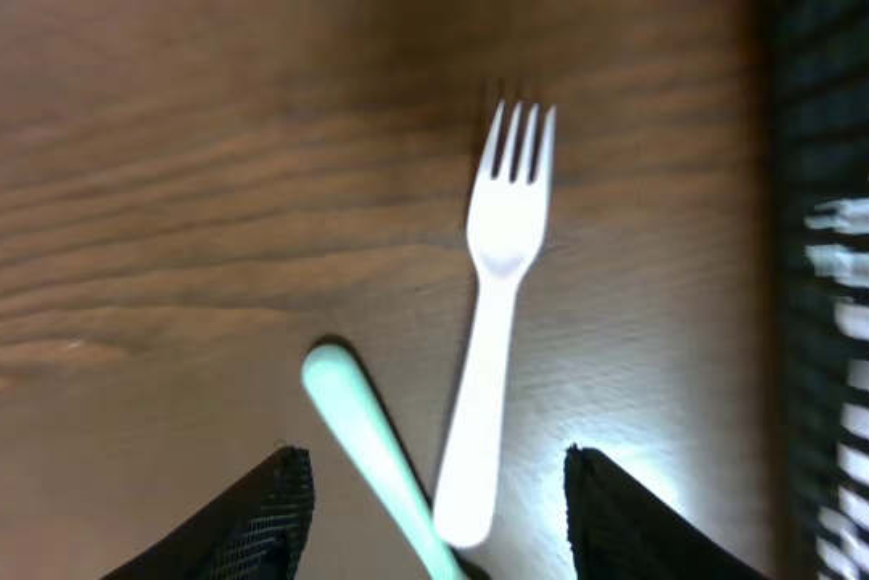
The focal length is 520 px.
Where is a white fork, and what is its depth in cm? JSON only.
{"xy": [512, 194], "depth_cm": 17.6}
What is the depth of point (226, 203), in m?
0.195
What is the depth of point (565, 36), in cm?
16.8
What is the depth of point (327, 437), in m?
0.207
